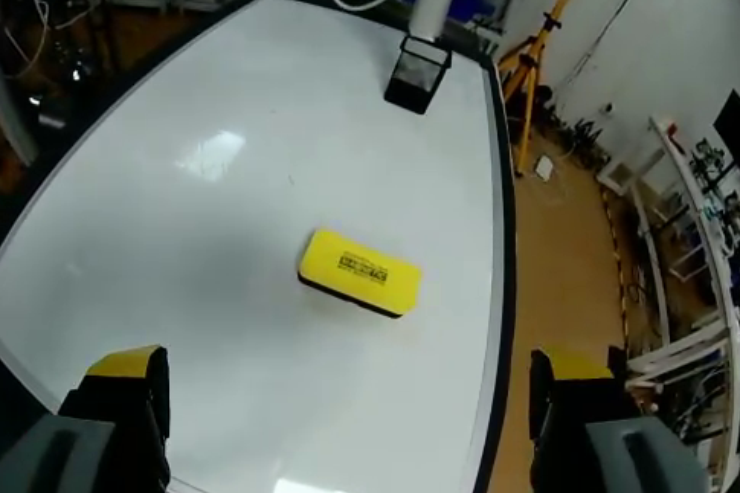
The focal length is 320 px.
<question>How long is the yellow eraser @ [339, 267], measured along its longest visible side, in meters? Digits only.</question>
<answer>0.11</answer>
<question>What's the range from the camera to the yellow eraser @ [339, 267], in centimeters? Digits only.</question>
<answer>29</answer>
